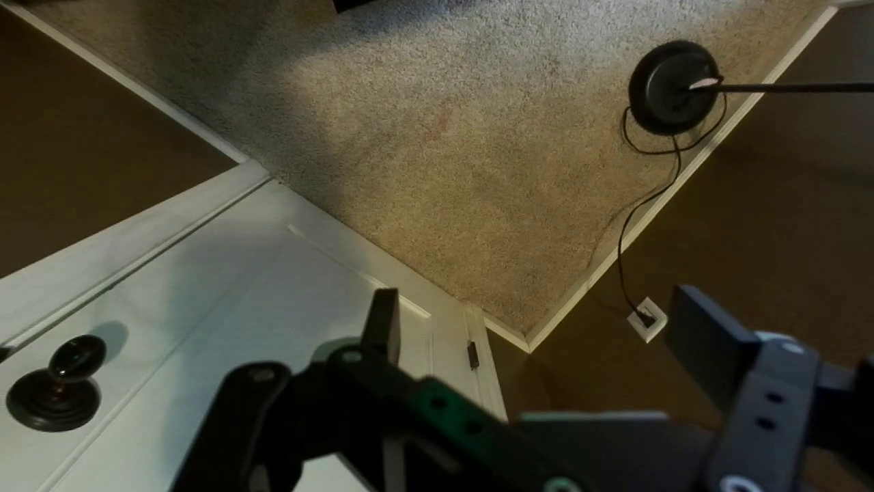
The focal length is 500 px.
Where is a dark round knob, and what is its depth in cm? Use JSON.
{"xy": [77, 359], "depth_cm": 42.5}
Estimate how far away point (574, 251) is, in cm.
135.9
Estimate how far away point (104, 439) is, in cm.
45.4
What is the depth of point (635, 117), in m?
1.20
